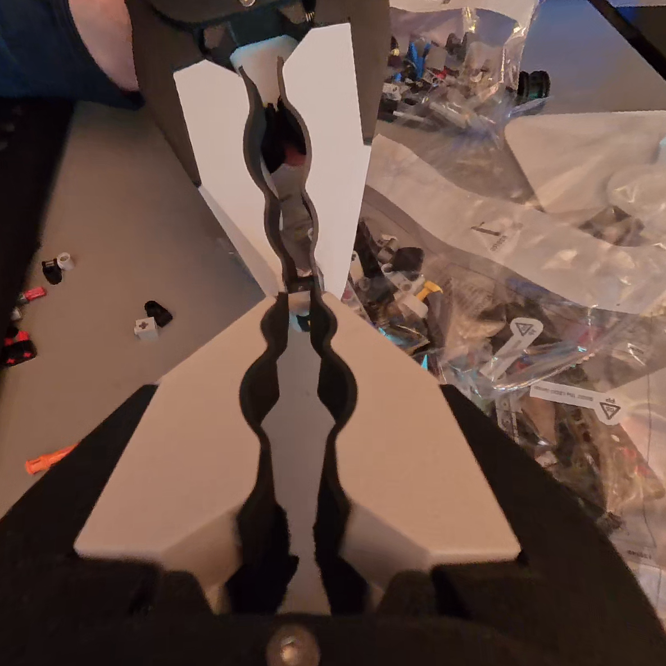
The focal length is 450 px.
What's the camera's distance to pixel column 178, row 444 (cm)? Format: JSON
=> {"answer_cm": 7.8}
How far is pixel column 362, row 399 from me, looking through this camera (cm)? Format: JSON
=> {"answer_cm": 9.2}
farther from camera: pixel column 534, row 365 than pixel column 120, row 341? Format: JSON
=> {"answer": false}
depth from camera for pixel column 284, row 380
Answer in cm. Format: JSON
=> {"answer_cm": 23.4}
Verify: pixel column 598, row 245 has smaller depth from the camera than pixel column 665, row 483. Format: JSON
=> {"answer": false}
